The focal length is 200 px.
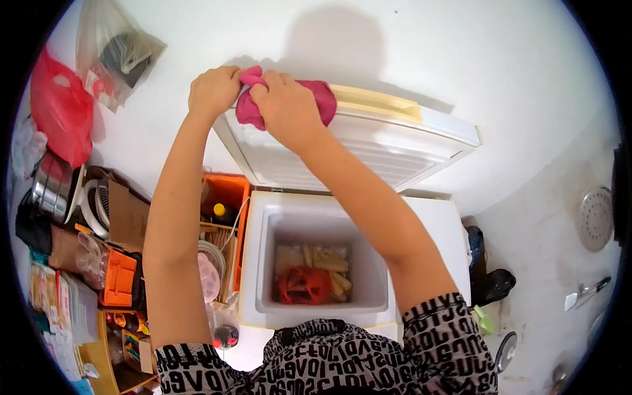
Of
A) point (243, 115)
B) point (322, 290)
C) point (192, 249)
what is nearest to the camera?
point (192, 249)

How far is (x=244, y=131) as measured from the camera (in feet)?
1.17

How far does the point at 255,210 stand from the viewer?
2.486 ft

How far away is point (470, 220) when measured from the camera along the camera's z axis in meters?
1.18

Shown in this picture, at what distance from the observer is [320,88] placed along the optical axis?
0.29 metres

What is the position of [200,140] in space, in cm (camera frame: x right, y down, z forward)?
(-16.0, -7.5, 23.8)

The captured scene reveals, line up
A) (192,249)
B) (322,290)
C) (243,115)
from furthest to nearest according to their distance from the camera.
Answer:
(322,290) → (243,115) → (192,249)

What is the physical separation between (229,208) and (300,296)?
19.96 inches

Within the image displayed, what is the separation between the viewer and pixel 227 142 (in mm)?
418

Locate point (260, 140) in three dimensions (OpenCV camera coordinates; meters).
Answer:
(-0.112, -0.108, 0.385)

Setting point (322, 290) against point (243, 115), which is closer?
point (243, 115)

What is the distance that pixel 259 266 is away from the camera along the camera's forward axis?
66.9 centimetres

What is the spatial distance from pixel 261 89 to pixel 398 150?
0.950ft

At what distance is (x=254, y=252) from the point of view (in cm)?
68.1

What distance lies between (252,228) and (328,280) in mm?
528

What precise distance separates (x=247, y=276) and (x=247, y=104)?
0.58 m

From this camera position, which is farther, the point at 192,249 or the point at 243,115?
the point at 243,115

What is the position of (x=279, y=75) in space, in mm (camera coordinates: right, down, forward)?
(-54, -171, 251)

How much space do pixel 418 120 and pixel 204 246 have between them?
0.64 metres

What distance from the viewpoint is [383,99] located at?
0.31 m

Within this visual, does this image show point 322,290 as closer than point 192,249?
No

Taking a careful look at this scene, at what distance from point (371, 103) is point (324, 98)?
0.284ft

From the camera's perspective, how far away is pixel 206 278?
0.51 m
